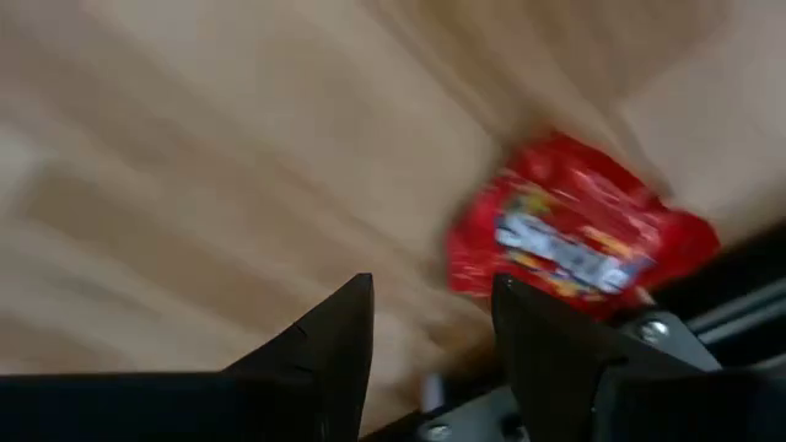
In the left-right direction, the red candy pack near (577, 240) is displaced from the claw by 2.0 inches to the right.
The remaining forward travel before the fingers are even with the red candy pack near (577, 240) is 1.1 inches.
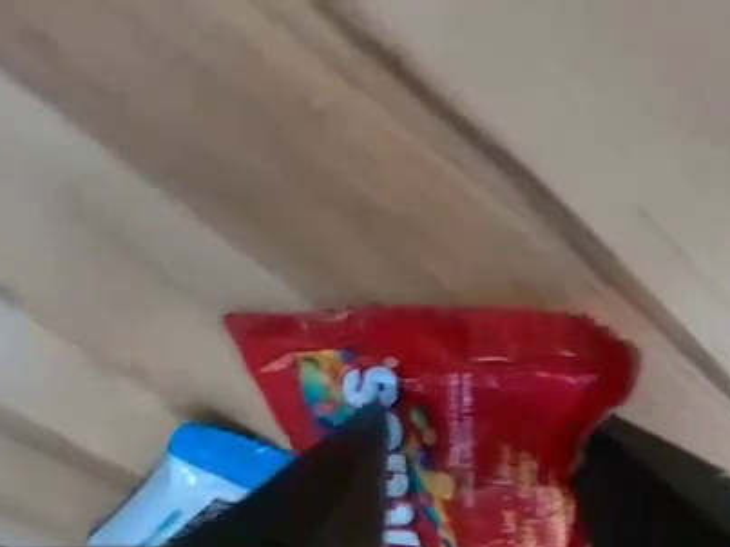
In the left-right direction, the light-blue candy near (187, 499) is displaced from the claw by 2.6 inches to the left.
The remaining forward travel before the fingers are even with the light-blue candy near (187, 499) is 0.5 inches.
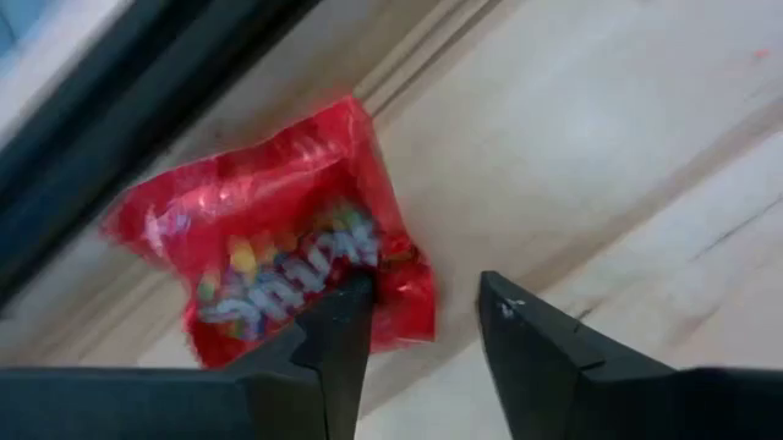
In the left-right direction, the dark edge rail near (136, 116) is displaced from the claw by 2.9 inches to the left.
